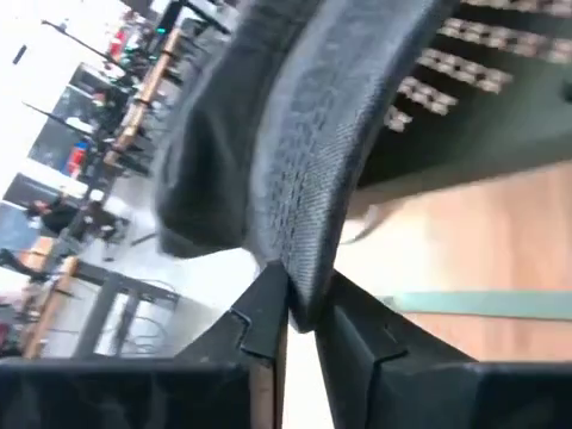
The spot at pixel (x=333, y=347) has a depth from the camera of 8.5 cm.
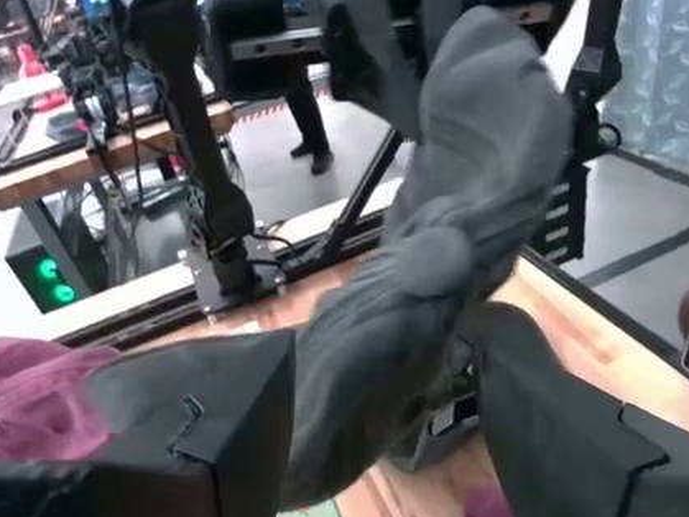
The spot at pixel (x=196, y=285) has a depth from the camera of 81.0 cm.
